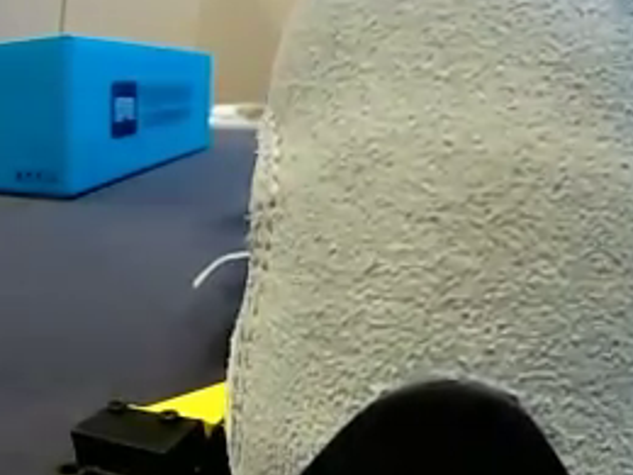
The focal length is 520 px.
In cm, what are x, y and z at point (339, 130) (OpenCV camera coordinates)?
(0.3, -1.3, 6.3)

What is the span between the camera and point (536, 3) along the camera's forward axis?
5.4 centimetres

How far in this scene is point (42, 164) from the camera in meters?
0.422

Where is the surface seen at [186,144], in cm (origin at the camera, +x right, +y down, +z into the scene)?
(-18.1, -12.0, 68.1)

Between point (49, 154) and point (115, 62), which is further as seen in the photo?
point (115, 62)

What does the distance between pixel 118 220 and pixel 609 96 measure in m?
0.373

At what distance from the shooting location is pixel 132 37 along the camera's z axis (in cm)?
244.9

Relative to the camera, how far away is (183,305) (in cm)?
23.7

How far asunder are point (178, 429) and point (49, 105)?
41.5 centimetres

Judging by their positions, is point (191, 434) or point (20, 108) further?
point (20, 108)

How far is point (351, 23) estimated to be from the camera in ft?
0.206

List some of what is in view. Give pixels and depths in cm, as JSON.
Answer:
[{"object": "shoe", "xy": [471, 200], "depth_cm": 5.5}]

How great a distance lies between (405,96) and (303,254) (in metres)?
0.023

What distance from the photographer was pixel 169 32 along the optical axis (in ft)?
8.402

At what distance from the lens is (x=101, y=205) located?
16.16 inches

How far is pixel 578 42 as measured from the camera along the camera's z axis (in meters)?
0.053

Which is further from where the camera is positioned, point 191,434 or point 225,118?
point 225,118

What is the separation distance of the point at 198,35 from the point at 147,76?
2.327m
